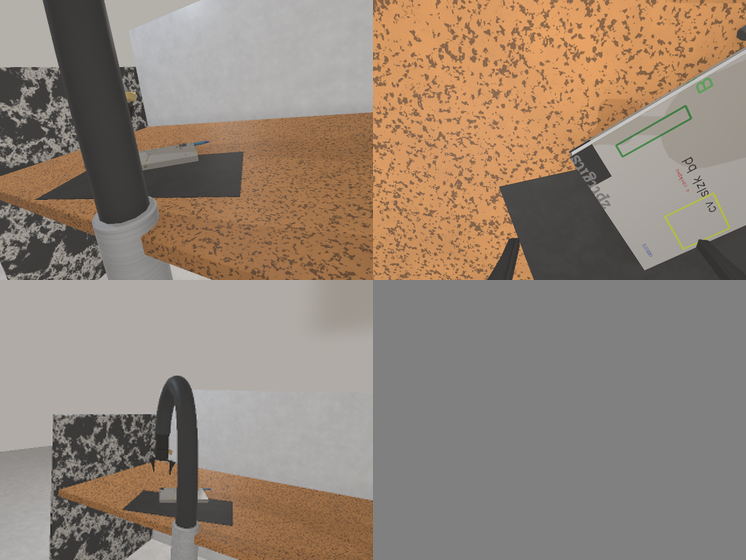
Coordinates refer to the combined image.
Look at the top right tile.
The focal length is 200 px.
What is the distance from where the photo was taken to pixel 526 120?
0.167 m

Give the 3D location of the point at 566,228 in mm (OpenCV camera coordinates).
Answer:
(7, 88, 198)

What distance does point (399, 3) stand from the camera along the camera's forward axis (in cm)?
14.3

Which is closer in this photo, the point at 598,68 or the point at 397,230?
the point at 598,68

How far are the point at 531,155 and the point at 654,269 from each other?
0.181 meters

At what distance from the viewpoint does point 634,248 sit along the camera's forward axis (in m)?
0.187

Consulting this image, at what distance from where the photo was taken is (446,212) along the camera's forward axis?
7.66 inches

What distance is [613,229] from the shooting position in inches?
7.79

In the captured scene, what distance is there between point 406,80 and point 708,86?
23.0 centimetres

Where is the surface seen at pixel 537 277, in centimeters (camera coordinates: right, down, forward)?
(-2.4, 14.9, 21.7)

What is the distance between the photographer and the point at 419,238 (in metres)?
0.204

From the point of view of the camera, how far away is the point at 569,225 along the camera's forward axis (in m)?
0.197

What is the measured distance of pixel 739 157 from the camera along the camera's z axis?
0.526 feet

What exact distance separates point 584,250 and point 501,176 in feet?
0.378

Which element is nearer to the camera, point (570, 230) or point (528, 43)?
point (528, 43)

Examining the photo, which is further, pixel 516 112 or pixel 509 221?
pixel 509 221

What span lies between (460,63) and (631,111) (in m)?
0.142

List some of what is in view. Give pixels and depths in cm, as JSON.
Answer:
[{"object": "book", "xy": [675, 165], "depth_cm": 16.3}]
